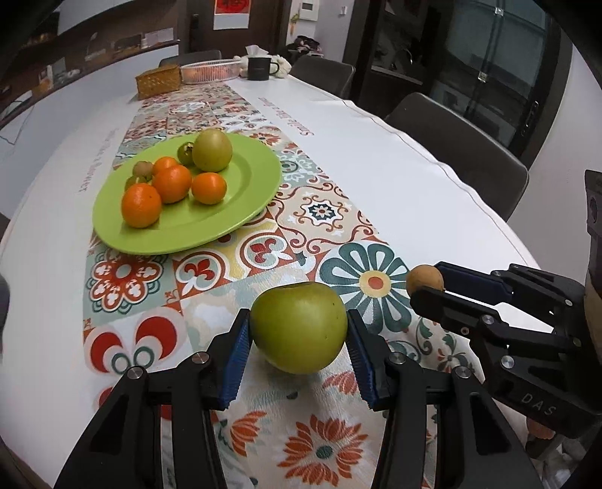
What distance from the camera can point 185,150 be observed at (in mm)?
233

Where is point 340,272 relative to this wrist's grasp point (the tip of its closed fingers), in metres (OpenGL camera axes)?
(0.035, 0.021, -0.056)

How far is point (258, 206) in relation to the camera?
19.2cm

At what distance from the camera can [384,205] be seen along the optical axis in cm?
25.3

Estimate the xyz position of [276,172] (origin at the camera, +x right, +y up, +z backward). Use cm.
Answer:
(-2.3, 8.7, -22.9)

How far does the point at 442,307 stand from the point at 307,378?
92 millimetres

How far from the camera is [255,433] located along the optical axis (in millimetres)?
107

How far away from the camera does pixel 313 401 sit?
12.4cm

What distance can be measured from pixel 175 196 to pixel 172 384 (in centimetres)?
17.9

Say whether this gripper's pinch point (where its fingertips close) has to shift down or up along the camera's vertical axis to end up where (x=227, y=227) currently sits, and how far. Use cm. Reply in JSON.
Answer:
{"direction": "up", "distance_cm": 5.7}

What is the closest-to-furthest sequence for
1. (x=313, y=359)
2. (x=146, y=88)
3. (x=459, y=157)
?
(x=313, y=359) → (x=459, y=157) → (x=146, y=88)

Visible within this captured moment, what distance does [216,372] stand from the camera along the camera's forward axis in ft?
0.231

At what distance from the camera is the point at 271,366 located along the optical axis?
0.444 feet

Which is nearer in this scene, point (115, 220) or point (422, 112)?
point (115, 220)

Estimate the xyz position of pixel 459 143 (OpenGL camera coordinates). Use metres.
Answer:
(0.344, 0.241, -0.364)

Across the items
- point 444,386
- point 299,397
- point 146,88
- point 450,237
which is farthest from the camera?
point 146,88

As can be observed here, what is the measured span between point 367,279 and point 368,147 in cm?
27.3

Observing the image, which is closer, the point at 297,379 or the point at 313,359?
the point at 313,359

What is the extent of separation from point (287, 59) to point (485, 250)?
229.3 centimetres

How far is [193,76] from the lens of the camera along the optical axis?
596 mm

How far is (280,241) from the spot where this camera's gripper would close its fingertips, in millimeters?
84

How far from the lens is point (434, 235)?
0.235m

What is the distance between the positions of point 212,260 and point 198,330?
2.37 inches

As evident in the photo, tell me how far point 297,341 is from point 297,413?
0.216ft

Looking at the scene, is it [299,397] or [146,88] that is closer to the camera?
[299,397]

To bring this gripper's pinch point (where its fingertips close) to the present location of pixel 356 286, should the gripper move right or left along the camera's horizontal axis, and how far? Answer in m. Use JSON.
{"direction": "right", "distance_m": 0.047}

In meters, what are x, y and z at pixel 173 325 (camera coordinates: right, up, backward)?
(-0.088, -0.049, -0.141)
